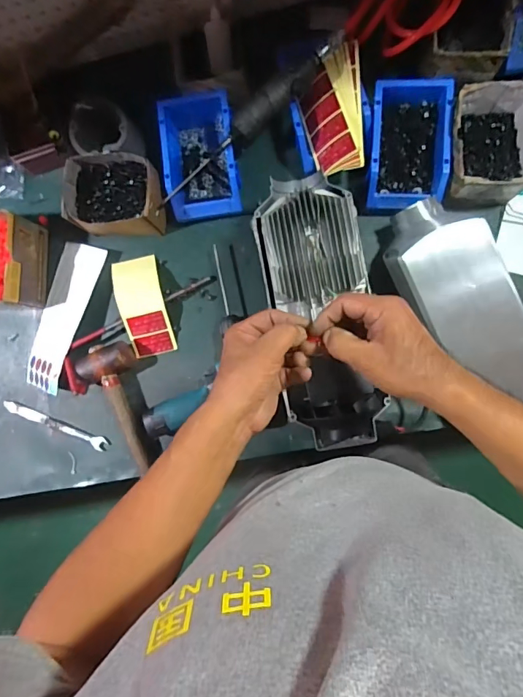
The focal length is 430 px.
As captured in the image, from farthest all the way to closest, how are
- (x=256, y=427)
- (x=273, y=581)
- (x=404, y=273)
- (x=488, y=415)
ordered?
(x=404, y=273) > (x=256, y=427) > (x=488, y=415) > (x=273, y=581)

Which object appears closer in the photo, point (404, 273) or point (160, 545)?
point (160, 545)

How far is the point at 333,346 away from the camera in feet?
1.321

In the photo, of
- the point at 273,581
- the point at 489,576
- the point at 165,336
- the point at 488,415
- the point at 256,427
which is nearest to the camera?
the point at 489,576

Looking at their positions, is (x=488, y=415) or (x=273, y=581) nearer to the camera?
(x=273, y=581)

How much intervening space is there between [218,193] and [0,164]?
0.404 metres

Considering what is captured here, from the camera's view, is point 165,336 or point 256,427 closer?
point 256,427

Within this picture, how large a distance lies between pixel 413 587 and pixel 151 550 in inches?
8.87

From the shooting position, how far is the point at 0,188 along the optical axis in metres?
0.796

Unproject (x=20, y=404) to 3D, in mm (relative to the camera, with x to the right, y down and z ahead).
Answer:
(-436, 101, 787)

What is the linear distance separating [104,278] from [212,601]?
0.636m

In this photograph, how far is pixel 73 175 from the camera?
70.9cm

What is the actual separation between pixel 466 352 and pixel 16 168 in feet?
2.684

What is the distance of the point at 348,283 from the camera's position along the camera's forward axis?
0.550m

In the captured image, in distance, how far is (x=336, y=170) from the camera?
0.668 m

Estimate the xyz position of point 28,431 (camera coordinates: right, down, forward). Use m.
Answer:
(-0.425, 0.151, 0.793)

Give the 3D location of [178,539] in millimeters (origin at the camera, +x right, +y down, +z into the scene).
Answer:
(-71, 164, 374)

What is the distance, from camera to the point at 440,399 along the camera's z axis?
0.368m

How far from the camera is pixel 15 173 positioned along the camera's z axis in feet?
2.616

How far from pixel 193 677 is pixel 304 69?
2.337ft

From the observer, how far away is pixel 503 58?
0.647 meters

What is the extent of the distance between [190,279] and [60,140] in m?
0.312

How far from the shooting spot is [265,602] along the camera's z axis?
223mm
